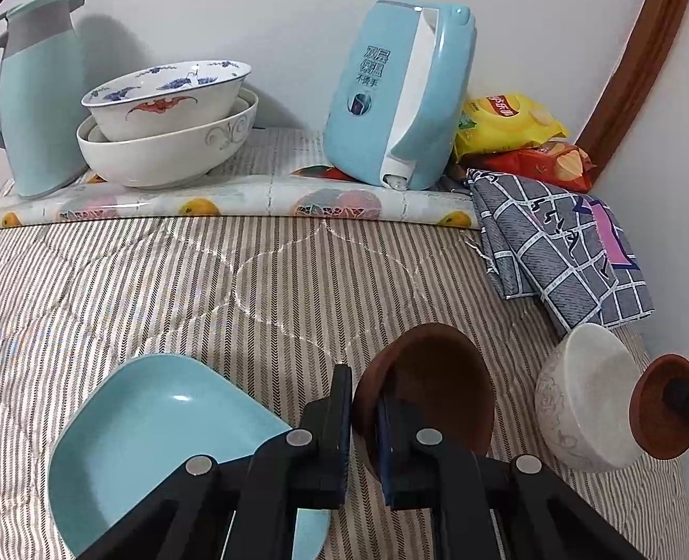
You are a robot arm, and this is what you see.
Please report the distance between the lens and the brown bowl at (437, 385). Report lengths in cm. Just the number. 13.2
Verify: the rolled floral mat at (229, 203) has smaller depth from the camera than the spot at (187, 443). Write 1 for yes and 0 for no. 0
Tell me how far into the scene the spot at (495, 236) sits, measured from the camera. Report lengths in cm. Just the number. 28.4
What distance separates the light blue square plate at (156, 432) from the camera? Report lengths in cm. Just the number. 15.0
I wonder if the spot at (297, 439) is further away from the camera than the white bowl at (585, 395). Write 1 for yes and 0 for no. 0
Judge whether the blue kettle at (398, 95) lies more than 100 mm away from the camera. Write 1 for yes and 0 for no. 1
